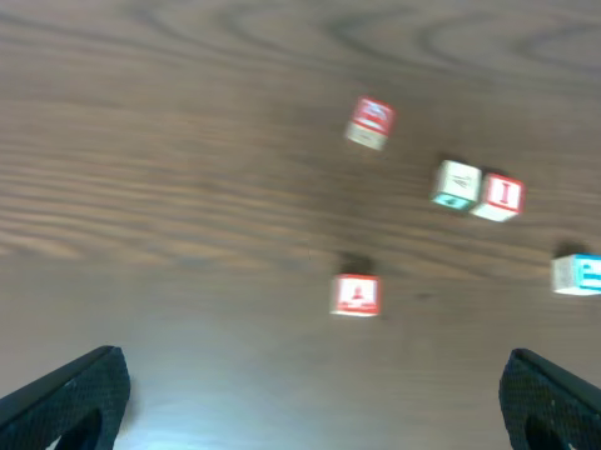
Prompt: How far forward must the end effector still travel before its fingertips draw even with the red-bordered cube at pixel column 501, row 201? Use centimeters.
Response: 25.0

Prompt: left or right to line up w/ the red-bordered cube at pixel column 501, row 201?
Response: right

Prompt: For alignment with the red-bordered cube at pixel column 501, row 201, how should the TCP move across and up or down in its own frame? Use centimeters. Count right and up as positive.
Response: (16.2, -6.2)

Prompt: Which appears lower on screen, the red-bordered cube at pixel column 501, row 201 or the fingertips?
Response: the fingertips

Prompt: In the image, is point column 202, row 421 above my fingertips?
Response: no

